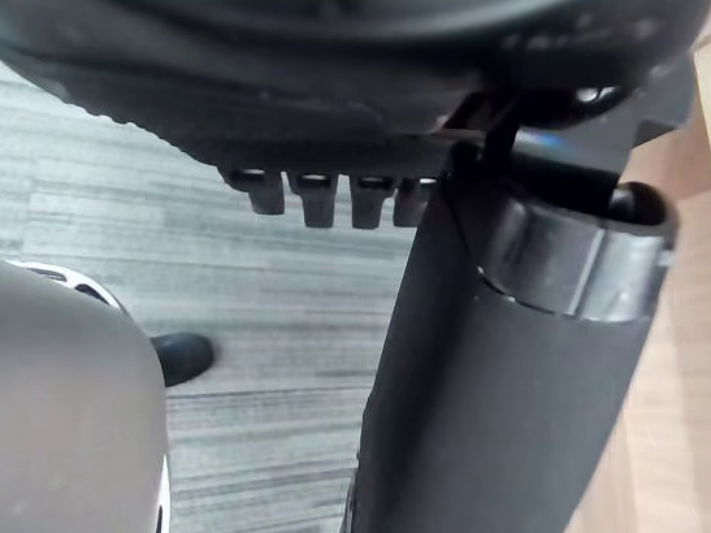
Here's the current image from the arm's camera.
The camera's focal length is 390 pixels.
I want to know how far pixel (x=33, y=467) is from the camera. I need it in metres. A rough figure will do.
About 0.11 m.

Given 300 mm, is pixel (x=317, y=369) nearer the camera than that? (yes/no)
No.

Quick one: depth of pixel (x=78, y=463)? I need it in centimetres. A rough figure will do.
About 12 cm.

